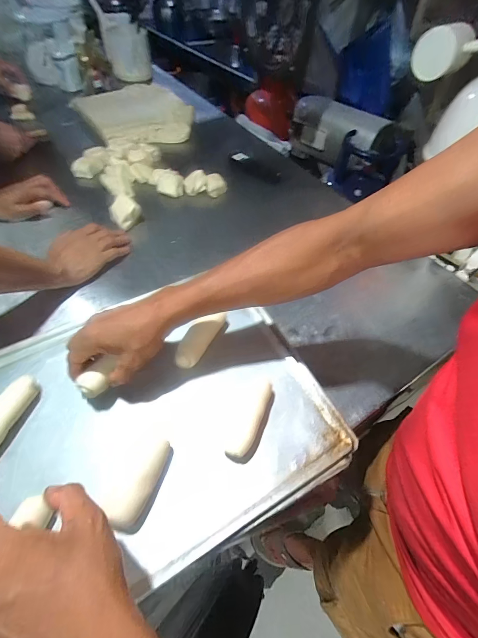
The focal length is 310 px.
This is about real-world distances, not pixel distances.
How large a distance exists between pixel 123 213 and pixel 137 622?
0.664 meters

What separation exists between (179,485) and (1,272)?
1.255 feet

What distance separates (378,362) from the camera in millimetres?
535

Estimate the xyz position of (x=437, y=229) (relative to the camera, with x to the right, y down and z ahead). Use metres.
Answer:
(0.160, -0.072, 0.244)

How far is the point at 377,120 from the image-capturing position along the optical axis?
4.217ft

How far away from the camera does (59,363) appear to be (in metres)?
0.425

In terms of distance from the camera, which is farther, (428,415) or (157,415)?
(157,415)

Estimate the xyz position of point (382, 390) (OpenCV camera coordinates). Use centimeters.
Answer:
(23.9, 11.9, 50.2)

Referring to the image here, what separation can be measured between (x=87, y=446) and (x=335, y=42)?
1.802 metres

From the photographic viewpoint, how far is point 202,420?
0.395 m

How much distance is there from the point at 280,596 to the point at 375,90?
1.843 m

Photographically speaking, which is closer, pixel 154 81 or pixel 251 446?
pixel 251 446

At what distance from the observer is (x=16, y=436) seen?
1.185 feet

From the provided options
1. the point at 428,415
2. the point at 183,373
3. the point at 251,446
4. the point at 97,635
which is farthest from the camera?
the point at 183,373

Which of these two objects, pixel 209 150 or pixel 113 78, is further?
pixel 113 78

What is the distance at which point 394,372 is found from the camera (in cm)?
52.4

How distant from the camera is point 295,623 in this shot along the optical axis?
89.5cm

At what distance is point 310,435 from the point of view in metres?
0.378

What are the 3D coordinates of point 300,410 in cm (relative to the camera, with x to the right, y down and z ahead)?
(8.1, 12.1, 39.8)

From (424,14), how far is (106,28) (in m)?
1.047

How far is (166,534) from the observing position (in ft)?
1.026

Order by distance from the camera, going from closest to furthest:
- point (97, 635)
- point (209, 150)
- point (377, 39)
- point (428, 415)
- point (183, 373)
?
1. point (97, 635)
2. point (428, 415)
3. point (183, 373)
4. point (209, 150)
5. point (377, 39)

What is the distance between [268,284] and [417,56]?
2.558 feet
